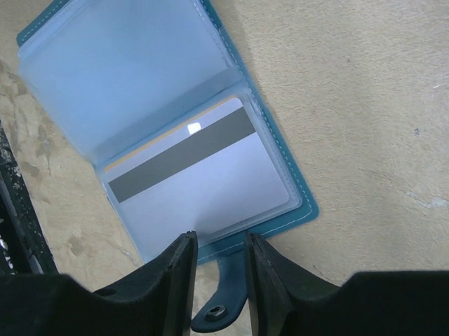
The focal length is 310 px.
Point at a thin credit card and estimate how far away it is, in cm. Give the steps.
Pixel: (197, 181)
Edges: (167, 132), (219, 231)
Size in pixels = √((219 − 167)² + (231 − 132)²) = 112 px
Real size ≈ 5.6 cm
Distance from the camera = focal length × real size ÷ size in pixels = 310 × 5.6 ÷ 112 = 15.5 cm
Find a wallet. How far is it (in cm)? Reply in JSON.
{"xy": [132, 71], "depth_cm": 13.6}
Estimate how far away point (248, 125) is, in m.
0.139
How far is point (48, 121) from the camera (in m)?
0.182
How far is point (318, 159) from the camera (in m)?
0.143
